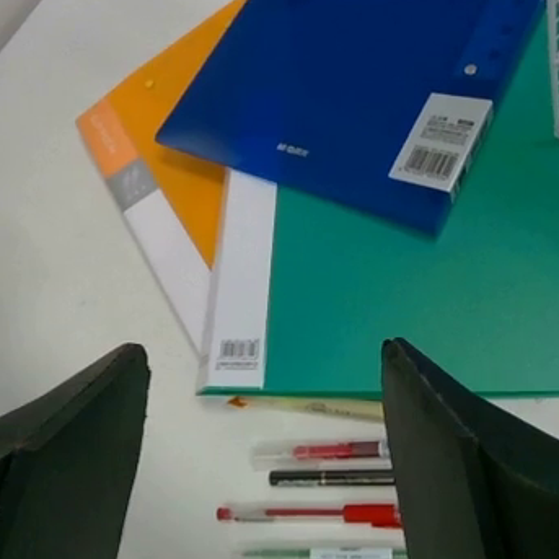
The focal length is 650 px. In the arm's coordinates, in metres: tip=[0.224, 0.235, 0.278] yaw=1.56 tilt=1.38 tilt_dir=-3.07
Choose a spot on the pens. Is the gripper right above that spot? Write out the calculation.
Pens: pixel (326, 514)
Where the gripper would land: (456, 499)
Offset right in the picture ~ -0.076 m
Offset up in the picture ~ -0.003 m
Picture right, in the arm's axes = (cos(yaw), sin(yaw)) = (cos(1.56), sin(1.56)) = (0.011, 1.000)
Picture up, in the arm's axes = (-sin(yaw), cos(yaw)) = (-1.000, 0.011)
Move = offset right * picture right + offset up * picture up = -0.076 * (0.011, 1.000) + (-0.003) * (-1.000, 0.011) = (0.002, -0.076) m
Goal = tip + move = (0.224, 0.235) + (0.002, -0.076) = (0.226, 0.159) m
Length of the move = sqrt(0.002**2 + (-0.076)**2) = 0.076 m
Lined up (within 0.02 m)? 0.076 >= 0.02, so no
